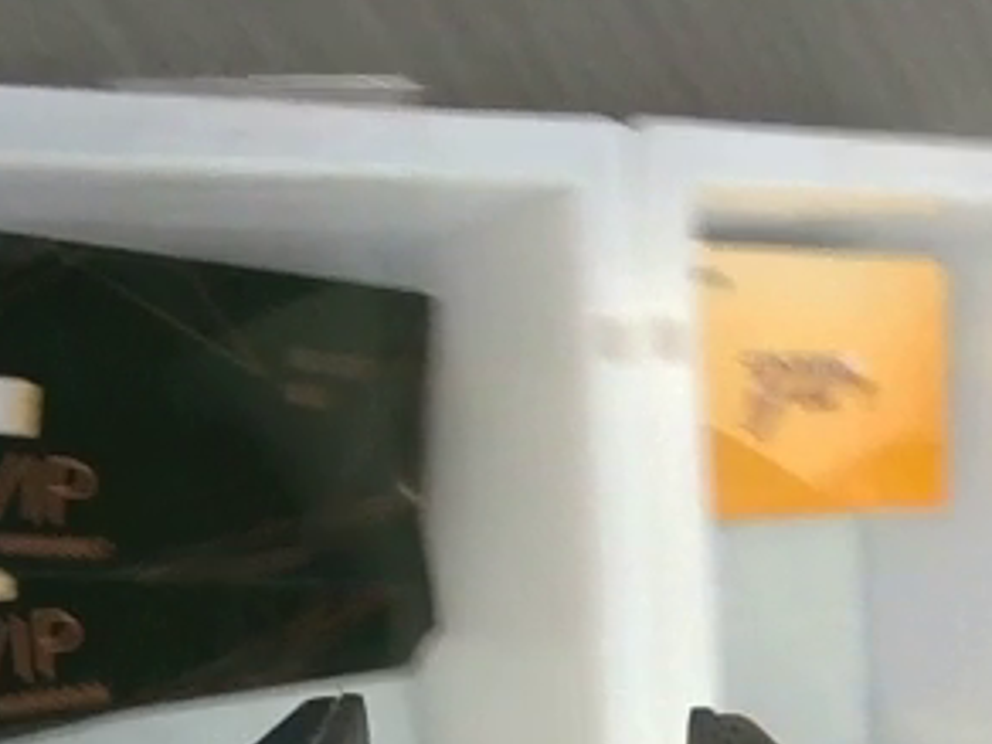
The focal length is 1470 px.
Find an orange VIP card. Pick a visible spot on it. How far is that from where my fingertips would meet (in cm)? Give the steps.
Where the fingertips would meet: at (515, 732), depth ≈ 14.9 cm
Orange VIP card: at (820, 317), depth ≈ 30.1 cm
Ahead = object depth - fingertip depth = 30.1 - 14.9 = 15.2 cm
Right of the fingertips ≈ 5.9 cm
Down from the fingertips ≈ -6.6 cm
Total distance = sqrt(ahead^2 + right^2 + down^2) = sqrt(15.2^2 + 5.9^2 + (-6.6)^2) = 17.6 cm
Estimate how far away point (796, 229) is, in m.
0.292
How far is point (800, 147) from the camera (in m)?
0.249
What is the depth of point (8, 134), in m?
0.189
